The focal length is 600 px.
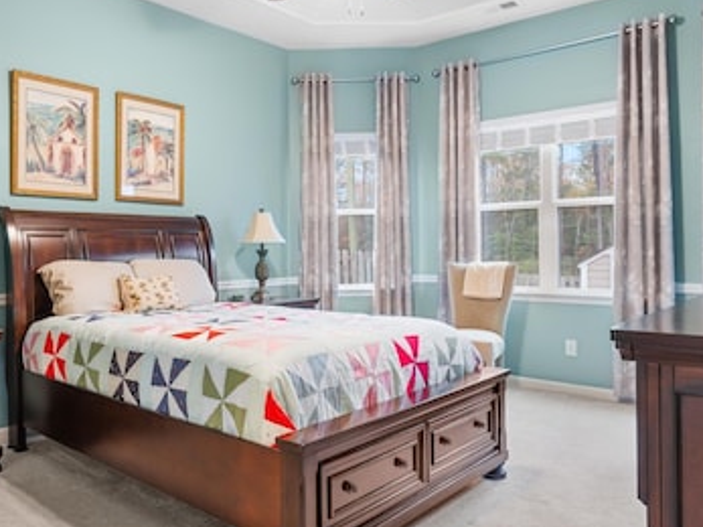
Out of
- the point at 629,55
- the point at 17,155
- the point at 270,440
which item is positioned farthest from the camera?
the point at 629,55

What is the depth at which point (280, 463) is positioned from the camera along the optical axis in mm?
2160

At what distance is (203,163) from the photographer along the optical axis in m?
4.96

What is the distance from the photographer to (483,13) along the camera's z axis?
5.24 meters

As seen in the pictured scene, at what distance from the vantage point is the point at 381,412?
8.14 feet

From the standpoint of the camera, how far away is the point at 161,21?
4.50 m

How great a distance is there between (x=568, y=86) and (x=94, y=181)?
3898mm

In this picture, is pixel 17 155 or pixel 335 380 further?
pixel 17 155

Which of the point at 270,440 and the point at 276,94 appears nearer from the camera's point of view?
the point at 270,440

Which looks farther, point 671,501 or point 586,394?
point 586,394

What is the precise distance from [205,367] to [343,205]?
3.85m

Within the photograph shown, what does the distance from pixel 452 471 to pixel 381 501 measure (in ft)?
1.87

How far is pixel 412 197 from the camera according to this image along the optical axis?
5.95 metres

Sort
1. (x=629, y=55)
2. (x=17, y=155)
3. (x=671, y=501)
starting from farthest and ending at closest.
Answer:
1. (x=629, y=55)
2. (x=17, y=155)
3. (x=671, y=501)

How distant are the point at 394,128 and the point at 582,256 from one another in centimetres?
195

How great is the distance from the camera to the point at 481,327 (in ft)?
17.0

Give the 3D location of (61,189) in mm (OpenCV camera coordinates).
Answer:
(-1996, -510, 3857)

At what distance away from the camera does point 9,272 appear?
11.2 ft

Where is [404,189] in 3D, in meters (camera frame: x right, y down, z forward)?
(0.45, -0.70, 5.81)

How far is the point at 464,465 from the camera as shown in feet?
9.97

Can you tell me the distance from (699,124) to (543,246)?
4.57 feet

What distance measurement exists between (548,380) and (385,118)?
2.70m

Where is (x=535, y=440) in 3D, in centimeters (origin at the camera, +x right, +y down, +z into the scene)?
(108, 108, 403)
